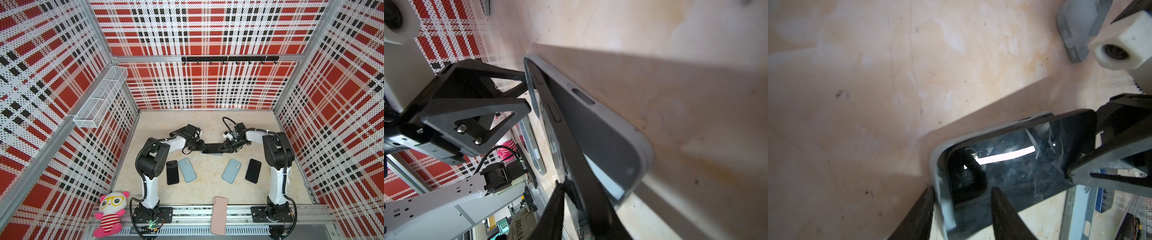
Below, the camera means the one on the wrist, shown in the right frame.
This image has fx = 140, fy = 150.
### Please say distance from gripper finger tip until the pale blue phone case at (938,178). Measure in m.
0.022 meters

